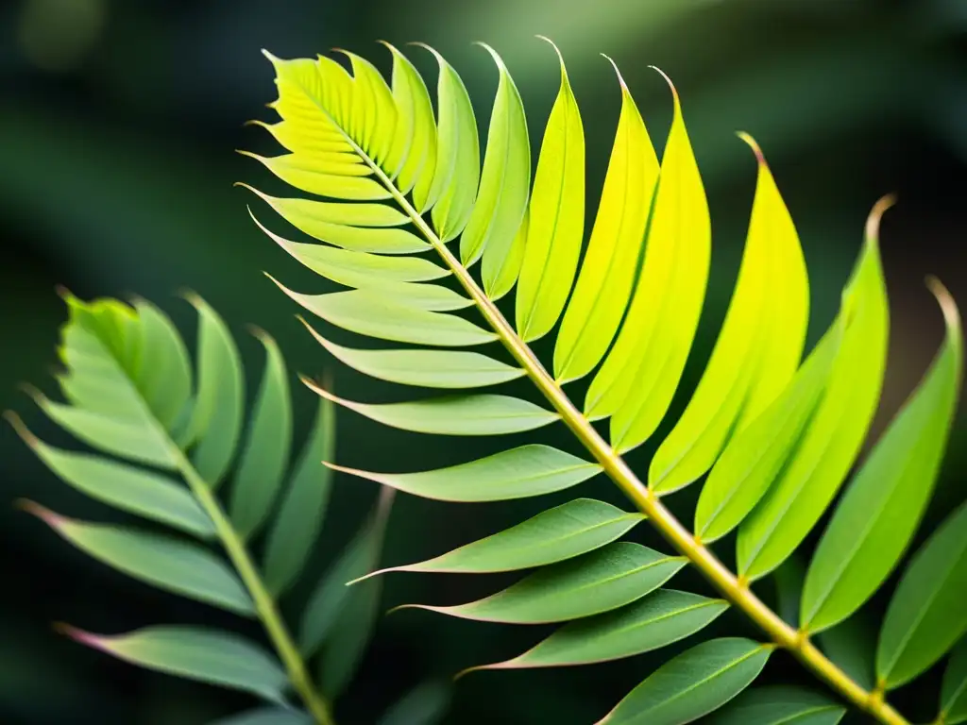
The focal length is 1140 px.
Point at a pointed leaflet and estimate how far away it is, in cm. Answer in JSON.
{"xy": [659, 302], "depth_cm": 18.9}
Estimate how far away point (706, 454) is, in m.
0.192
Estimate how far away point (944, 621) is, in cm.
17.8
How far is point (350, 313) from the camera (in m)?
0.187
